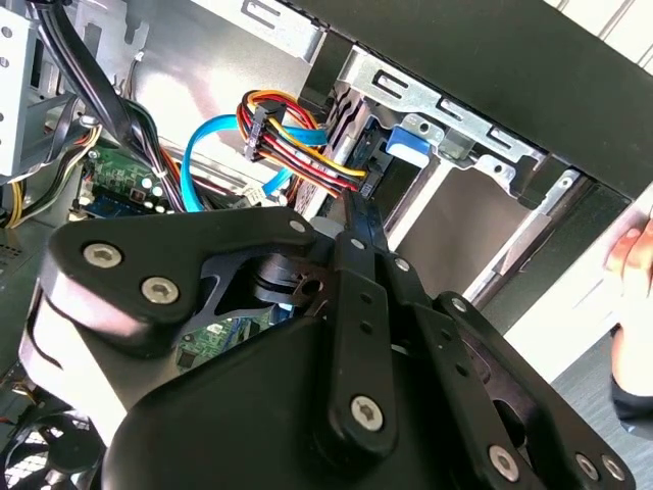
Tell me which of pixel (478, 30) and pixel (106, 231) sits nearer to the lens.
pixel (106, 231)

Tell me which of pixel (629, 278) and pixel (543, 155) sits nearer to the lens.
pixel (543, 155)

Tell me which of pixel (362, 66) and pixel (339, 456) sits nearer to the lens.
pixel (339, 456)

